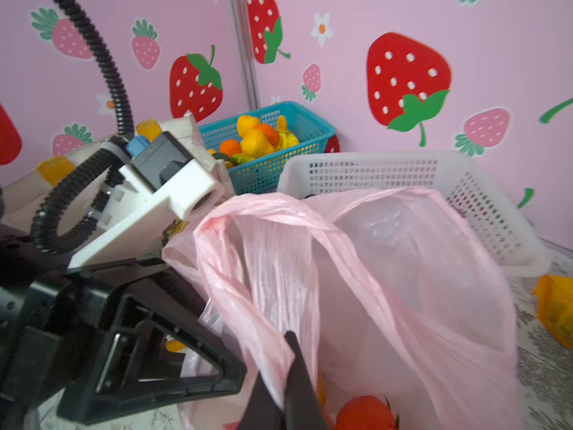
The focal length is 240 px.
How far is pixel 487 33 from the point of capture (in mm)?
376

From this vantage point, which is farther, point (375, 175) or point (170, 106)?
point (170, 106)

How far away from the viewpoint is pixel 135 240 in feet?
0.487

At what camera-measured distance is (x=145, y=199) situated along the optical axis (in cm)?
14.2

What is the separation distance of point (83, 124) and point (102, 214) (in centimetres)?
57.3

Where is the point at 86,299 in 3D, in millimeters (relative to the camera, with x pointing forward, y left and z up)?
(116, 97, -38)

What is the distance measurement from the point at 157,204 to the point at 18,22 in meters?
0.596

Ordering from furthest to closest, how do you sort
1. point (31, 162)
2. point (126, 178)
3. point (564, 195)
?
point (31, 162), point (564, 195), point (126, 178)

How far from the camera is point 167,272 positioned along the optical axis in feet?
0.548

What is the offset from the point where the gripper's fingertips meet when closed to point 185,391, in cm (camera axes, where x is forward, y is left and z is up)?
(3.7, 5.3, -4.2)

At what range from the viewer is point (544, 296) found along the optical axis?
33.0 centimetres

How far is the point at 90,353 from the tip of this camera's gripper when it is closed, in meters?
0.100

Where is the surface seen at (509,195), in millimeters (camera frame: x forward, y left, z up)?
(460, -420, 35)

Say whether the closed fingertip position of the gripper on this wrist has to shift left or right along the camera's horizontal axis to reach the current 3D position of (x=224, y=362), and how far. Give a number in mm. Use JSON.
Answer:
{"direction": "left", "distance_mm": 33}

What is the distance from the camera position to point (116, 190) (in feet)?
0.482

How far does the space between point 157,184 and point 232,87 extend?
738 millimetres

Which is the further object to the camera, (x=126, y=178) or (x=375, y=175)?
(x=375, y=175)

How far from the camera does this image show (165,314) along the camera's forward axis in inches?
5.03

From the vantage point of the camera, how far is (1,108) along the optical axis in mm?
450

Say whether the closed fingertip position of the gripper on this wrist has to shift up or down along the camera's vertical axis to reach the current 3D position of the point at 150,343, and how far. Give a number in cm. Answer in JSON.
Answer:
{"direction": "down", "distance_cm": 2.9}

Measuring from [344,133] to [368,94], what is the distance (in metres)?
0.117

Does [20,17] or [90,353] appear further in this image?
[20,17]

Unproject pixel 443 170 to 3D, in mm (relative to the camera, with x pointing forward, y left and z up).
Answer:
(474, -306, 82)

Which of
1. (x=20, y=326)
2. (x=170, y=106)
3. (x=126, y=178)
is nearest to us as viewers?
(x=20, y=326)

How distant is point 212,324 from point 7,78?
63.8 centimetres

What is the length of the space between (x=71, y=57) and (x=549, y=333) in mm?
937

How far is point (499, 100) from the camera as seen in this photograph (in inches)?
15.96
